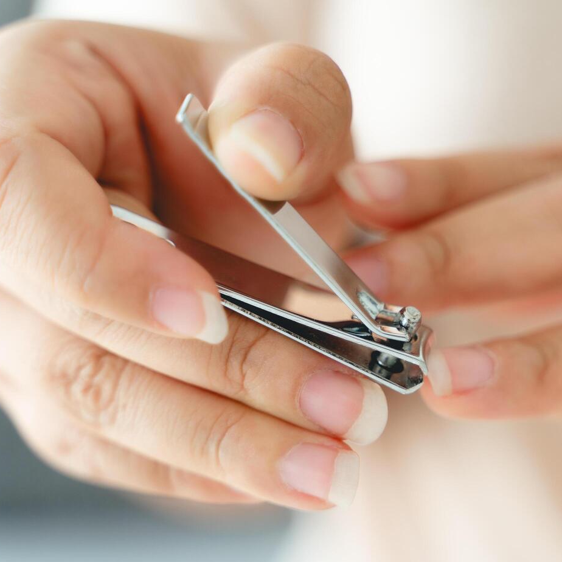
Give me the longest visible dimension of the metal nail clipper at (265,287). Best guess, 5.7 centimetres.
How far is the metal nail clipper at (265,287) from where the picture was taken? Roughly 17.2 centimetres.
